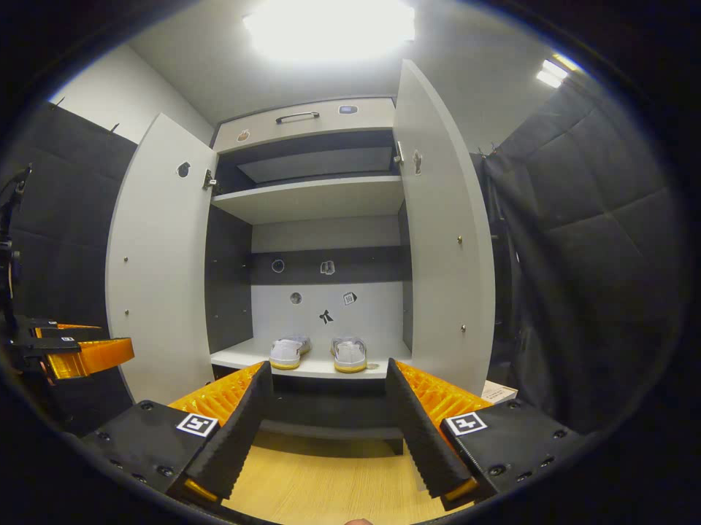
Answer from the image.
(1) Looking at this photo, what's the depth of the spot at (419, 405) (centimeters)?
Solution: That's 8.8 cm.
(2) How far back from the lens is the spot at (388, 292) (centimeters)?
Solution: Looks like 69.3 cm.
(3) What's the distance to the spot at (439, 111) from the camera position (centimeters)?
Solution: It's roughly 20.8 cm from the lens.
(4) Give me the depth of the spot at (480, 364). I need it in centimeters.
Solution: Maybe 15.7 cm.
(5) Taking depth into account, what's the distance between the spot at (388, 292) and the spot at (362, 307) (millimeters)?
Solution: They're about 93 mm apart.
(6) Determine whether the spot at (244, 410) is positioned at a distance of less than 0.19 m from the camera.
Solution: Yes.
